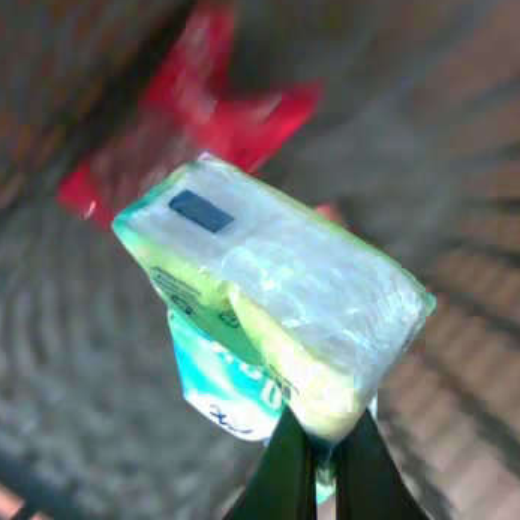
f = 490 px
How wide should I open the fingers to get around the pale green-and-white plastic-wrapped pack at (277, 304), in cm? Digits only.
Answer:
3.2
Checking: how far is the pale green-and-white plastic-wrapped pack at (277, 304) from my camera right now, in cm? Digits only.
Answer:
7.9
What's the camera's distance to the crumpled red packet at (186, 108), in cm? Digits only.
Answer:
26.1
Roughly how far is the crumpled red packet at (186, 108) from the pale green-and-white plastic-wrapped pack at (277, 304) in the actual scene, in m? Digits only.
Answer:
0.213
